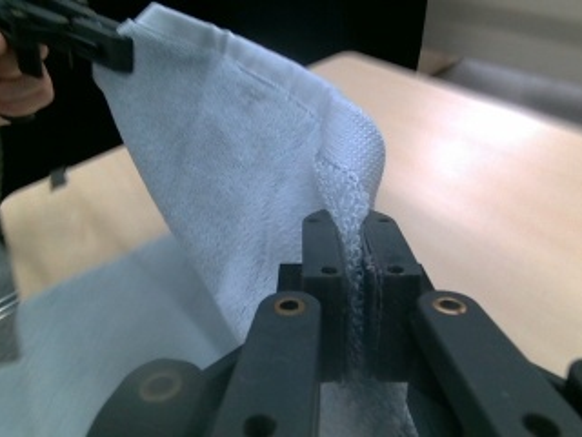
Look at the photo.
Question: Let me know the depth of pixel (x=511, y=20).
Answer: 1.332 metres from the camera.

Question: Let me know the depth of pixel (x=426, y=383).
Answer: 0.069 metres from the camera.

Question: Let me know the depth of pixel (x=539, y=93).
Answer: 1.691 metres from the camera.

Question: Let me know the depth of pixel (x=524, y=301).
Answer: 0.304 metres from the camera.

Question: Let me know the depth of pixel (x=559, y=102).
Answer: 1.610 metres from the camera.

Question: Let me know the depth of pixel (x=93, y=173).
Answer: 0.546 metres from the camera.

